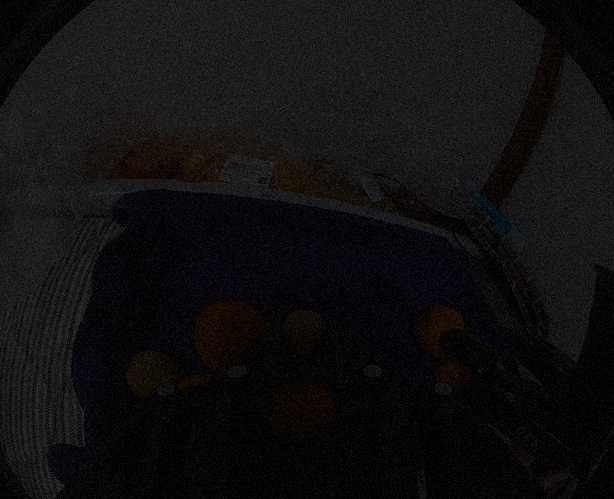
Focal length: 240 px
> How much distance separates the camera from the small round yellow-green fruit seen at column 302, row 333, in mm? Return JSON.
{"value_mm": 106}
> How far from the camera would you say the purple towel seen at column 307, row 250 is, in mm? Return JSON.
{"value_mm": 208}
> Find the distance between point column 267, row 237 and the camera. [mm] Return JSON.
{"value_mm": 196}
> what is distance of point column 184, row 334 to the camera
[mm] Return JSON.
{"value_mm": 126}
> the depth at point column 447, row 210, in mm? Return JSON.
{"value_mm": 289}
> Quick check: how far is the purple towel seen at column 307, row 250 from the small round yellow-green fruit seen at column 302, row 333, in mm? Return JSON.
{"value_mm": 111}
